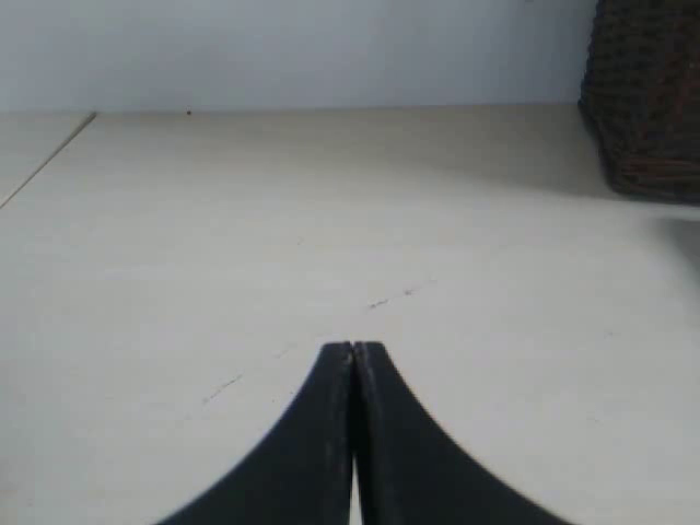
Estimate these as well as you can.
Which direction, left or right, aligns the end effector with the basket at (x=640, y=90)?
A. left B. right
B
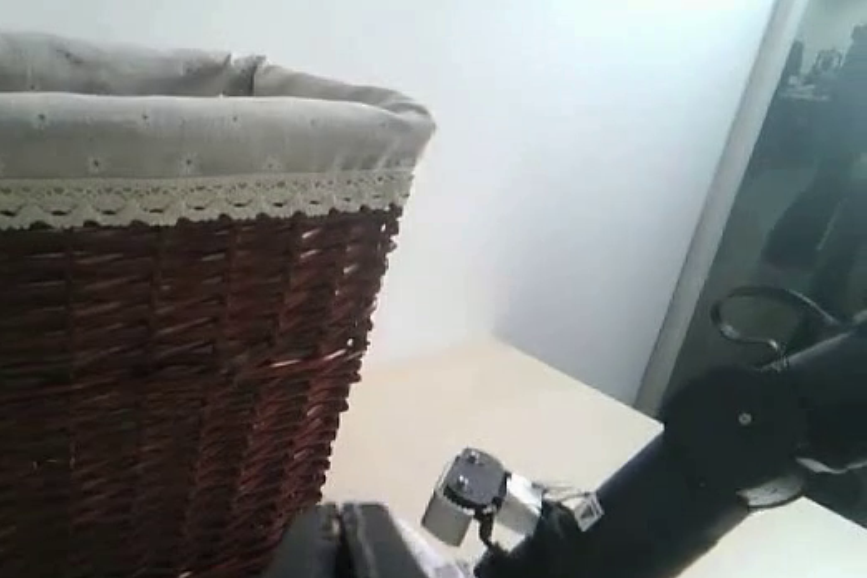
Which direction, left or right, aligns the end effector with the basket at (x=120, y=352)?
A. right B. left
B
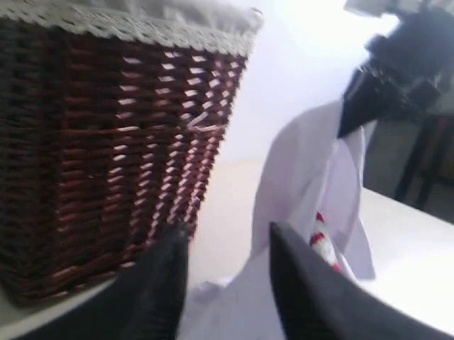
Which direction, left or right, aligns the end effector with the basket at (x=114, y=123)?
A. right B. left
B
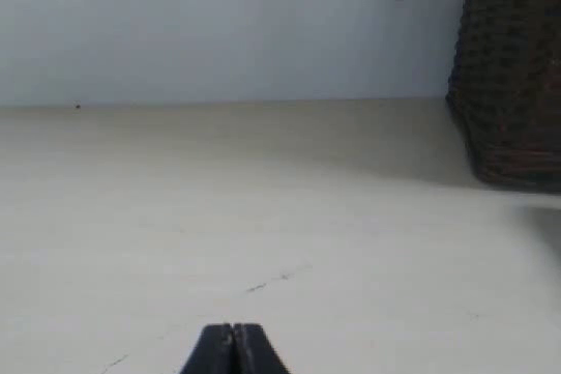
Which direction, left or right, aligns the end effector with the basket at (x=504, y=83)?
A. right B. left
A
